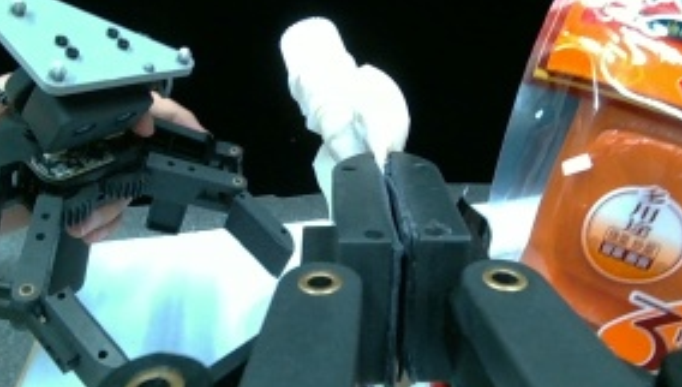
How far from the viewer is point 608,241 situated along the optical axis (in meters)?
0.192

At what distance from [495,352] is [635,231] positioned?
0.499 ft

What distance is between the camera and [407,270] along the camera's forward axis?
83mm

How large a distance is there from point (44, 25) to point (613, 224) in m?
0.229

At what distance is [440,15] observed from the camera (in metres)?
0.789

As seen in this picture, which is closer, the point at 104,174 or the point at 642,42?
the point at 642,42

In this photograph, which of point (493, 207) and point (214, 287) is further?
point (214, 287)

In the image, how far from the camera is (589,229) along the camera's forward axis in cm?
19.4

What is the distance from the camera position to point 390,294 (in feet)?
0.268

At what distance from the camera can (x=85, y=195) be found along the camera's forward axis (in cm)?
22.9

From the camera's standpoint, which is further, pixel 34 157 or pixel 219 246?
pixel 219 246

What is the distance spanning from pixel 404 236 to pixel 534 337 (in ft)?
0.090

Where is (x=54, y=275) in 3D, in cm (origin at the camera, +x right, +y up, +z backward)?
(-10.7, -3.0, -19.5)

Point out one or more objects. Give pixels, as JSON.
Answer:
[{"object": "white spout", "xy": [339, 94]}]

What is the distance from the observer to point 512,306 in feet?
0.221

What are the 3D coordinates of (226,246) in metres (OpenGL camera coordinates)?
(-0.082, -0.038, -0.379)

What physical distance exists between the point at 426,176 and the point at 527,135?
118 millimetres

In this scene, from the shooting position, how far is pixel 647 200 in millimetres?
183
